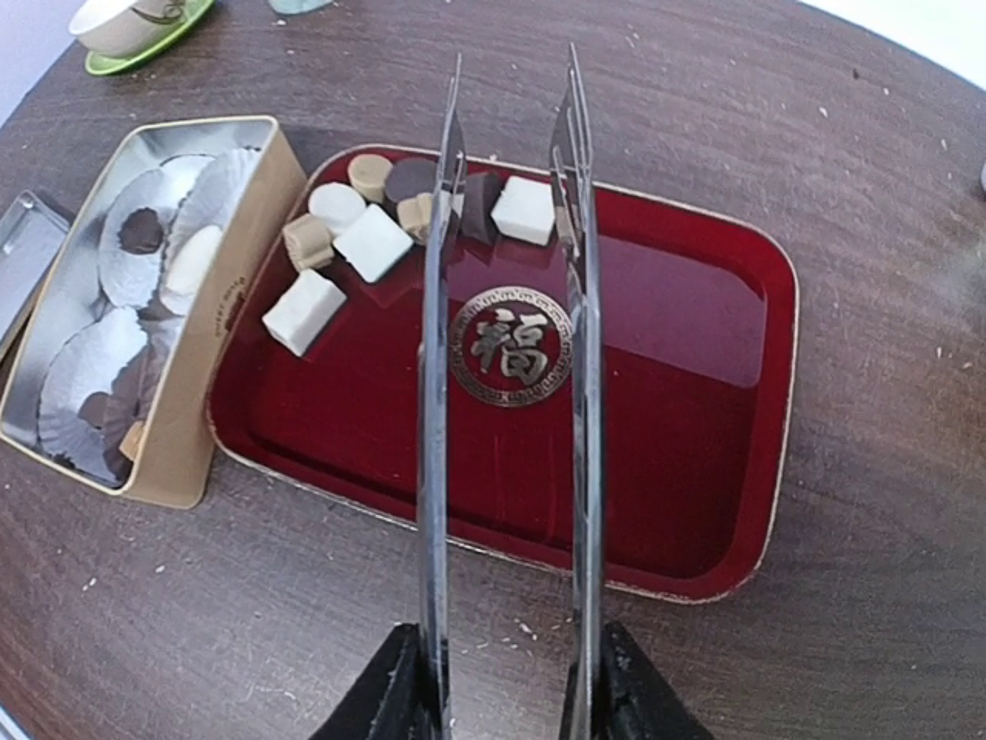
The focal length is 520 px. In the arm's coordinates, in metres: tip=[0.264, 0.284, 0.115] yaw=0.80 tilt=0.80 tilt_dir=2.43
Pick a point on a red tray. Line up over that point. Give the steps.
Red tray: pixel (700, 292)
Where the gripper would land: (528, 607)
Offset right in the image ≈ 0.085 m
Offset up in the image ≈ 0.132 m
Image right, in the arm's axes = (cos(yaw), sin(yaw)) = (cos(0.80), sin(0.80)) = (0.697, 0.717)
Image up, in the arm's axes = (-sin(yaw), cos(yaw)) = (-0.717, 0.697)
Move = offset right · image right + offset up · image up = 0.085 · (0.697, 0.717) + 0.132 · (-0.717, 0.697) = (-0.035, 0.153) m
Target = tip + move = (0.264, 0.284) + (-0.035, 0.153) = (0.229, 0.437) m
Length of the move = √((-0.035)² + 0.153²) = 0.157 m
Lined up to begin with (within 0.02 m)? 0.157 ≥ 0.02, so no
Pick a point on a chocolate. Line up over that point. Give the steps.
Chocolate: pixel (142, 232)
Where the gripper would land: (528, 607)
Offset right in the image ≈ -0.210 m
Offset up in the image ≈ 0.181 m
Image right, in the arm's axes = (cos(yaw), sin(yaw)) = (cos(0.80), sin(0.80)) = (0.697, 0.717)
Image up, in the arm's axes = (-sin(yaw), cos(yaw)) = (-0.717, 0.697)
Move = offset right · image right + offset up · image up = -0.210 · (0.697, 0.717) + 0.181 · (-0.717, 0.697) = (-0.276, -0.024) m
Target = tip + move = (0.264, 0.284) + (-0.276, -0.024) = (-0.012, 0.260) m
Length of the move = √((-0.276)² + (-0.024)²) = 0.277 m
Lined up to begin with (within 0.02 m)? 0.277 ≥ 0.02, so no
